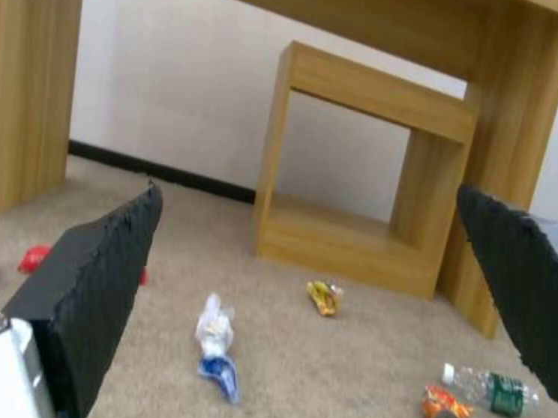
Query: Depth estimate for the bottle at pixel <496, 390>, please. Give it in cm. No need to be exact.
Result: I'd say 71 centimetres.
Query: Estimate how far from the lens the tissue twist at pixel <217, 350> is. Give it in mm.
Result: The tissue twist at pixel <217, 350> sits about 601 millimetres away.
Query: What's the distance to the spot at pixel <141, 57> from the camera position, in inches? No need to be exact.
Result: Depth: 55 inches.
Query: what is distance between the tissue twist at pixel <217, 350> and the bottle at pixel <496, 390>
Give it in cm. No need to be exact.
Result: I get 55 centimetres.
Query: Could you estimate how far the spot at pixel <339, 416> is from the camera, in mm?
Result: Roughly 598 millimetres.
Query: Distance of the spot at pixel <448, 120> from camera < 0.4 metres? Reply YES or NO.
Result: NO
